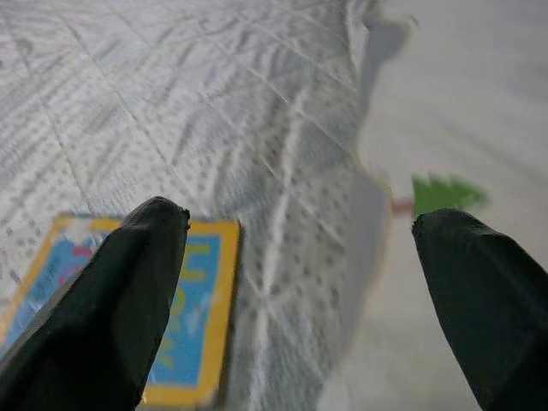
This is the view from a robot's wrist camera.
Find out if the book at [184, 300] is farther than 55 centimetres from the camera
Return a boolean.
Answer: False
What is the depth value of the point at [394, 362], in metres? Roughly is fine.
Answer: 0.20 metres.
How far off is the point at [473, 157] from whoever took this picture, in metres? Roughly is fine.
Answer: 0.22 metres.
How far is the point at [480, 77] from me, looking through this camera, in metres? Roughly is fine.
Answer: 0.25 metres.
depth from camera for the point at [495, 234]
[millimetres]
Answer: 77 millimetres.
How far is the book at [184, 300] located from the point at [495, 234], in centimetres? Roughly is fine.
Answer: 27 centimetres.
